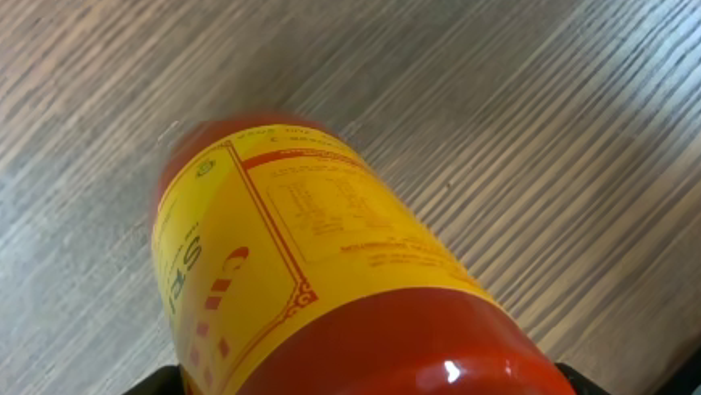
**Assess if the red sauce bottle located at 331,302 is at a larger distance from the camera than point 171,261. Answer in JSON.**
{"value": false}

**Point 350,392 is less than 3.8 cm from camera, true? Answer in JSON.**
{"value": false}

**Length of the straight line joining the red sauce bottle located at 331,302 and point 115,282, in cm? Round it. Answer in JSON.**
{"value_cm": 16}

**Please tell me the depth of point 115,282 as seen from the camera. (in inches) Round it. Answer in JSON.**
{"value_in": 8}

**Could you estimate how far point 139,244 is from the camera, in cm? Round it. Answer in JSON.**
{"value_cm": 21}

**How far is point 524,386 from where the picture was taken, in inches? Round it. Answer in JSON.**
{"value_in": 3}

